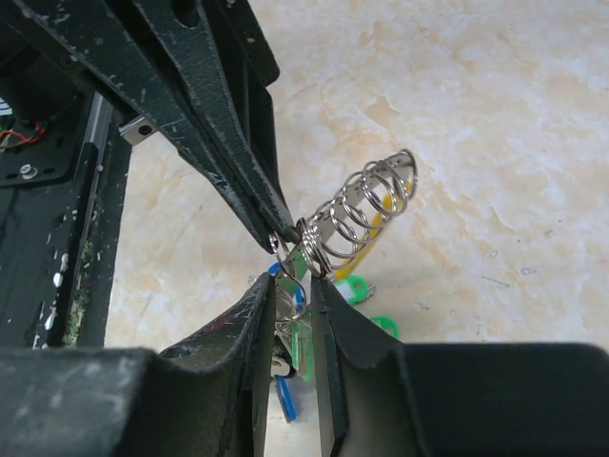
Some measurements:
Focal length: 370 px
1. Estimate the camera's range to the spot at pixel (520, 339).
The spot at pixel (520, 339) is at a depth of 0.243 m.
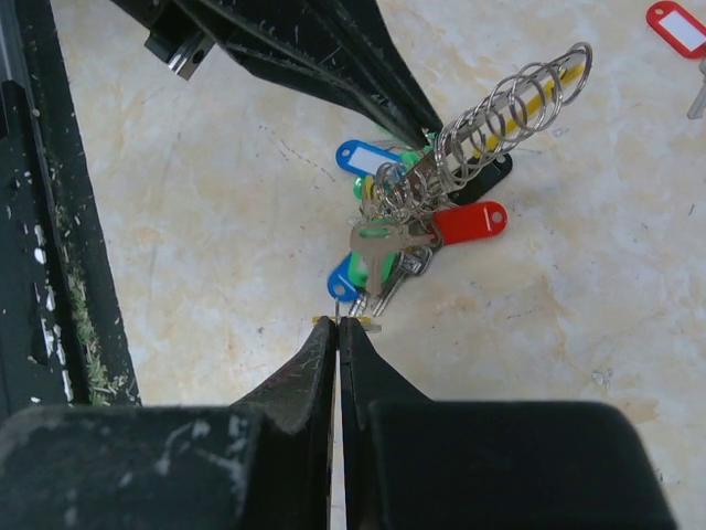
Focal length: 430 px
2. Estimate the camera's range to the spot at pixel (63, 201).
The spot at pixel (63, 201) is at a depth of 0.321 m.
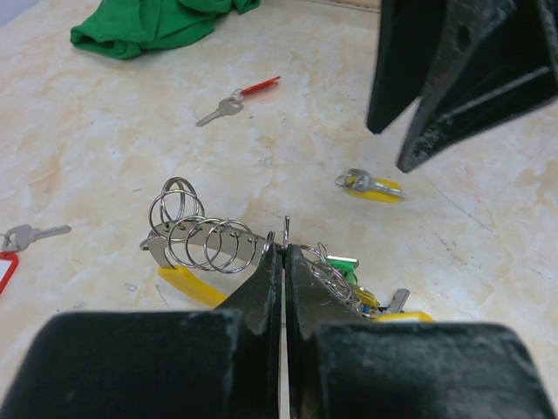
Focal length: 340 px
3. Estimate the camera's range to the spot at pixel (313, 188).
The spot at pixel (313, 188) is at a depth of 0.298 m.
